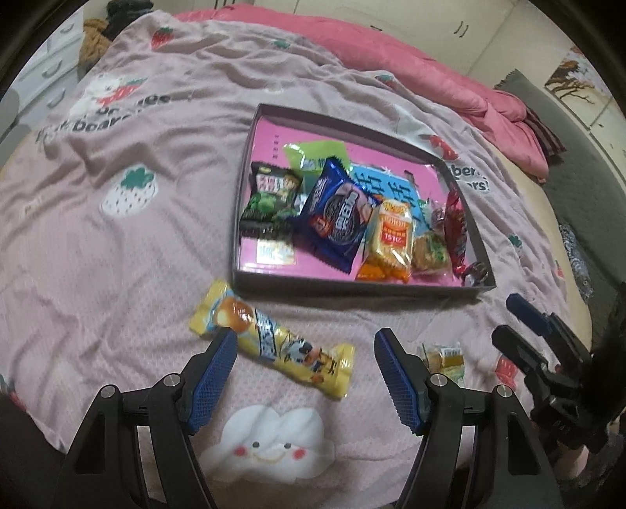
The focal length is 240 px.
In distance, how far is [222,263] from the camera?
17.8 centimetres

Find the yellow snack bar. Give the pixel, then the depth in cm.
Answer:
(274,344), 14.9 cm

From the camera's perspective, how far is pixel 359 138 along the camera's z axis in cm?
30.0

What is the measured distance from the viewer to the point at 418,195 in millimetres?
303

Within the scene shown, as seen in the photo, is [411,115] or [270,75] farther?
[411,115]

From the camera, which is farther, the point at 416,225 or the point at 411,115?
the point at 411,115

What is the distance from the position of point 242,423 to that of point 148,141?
0.888ft

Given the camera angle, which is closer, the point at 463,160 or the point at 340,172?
the point at 340,172

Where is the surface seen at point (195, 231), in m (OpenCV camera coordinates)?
(-0.092, -0.030, 0.181)

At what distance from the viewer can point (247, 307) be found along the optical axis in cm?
15.3

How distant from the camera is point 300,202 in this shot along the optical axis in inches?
8.15

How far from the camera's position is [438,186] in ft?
1.07

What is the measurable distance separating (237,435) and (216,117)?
32.5 cm

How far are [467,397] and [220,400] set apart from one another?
0.472ft

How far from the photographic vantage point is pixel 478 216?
330 mm

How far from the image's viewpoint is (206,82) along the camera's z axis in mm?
256

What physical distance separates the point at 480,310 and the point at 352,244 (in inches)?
7.86

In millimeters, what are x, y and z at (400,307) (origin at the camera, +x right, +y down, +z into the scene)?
(88, 37, 216)
